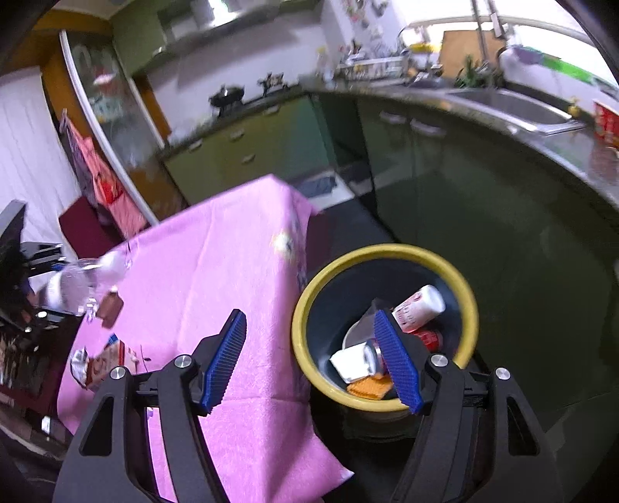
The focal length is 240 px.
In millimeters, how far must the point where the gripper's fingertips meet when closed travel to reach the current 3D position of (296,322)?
168

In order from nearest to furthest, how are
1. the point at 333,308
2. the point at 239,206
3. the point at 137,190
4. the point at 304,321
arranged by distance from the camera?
the point at 304,321 → the point at 333,308 → the point at 239,206 → the point at 137,190

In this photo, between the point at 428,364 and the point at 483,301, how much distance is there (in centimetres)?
67.1

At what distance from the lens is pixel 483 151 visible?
13.95 inches

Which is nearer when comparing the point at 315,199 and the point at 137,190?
the point at 137,190

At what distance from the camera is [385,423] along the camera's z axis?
1.323 feet

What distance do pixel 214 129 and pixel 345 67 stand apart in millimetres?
1054

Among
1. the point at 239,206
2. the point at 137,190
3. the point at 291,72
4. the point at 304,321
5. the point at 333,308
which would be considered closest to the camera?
the point at 304,321

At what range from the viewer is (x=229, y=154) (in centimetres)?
169.9

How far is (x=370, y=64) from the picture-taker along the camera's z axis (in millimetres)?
952

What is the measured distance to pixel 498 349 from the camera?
1.628 feet

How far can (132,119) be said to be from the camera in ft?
4.08

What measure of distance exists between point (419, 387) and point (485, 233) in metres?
0.56

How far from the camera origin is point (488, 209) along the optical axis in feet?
1.37

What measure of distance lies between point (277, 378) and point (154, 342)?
0.21 meters

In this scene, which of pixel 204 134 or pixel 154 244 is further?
pixel 204 134

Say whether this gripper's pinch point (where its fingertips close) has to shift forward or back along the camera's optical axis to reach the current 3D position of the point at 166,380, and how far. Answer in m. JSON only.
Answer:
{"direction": "back", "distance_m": 0.068}

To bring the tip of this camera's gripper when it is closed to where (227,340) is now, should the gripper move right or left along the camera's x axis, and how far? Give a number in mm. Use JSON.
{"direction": "left", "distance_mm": 34}

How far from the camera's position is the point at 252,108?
150.4 centimetres

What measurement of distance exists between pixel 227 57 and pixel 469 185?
7.451 ft

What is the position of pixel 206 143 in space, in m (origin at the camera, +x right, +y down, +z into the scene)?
(-0.790, -0.873, 1.593)

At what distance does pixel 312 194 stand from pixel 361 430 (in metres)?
1.68

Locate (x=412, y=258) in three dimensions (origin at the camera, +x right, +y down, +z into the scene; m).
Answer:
(0.151, 0.004, 0.319)

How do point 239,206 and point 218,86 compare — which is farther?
point 218,86

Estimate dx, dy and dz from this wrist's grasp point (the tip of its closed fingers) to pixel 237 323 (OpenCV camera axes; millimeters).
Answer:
(-33, -5, -26)

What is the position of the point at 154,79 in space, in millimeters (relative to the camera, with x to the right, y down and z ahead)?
(-1459, -1680, 1452)

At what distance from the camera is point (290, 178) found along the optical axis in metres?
1.96
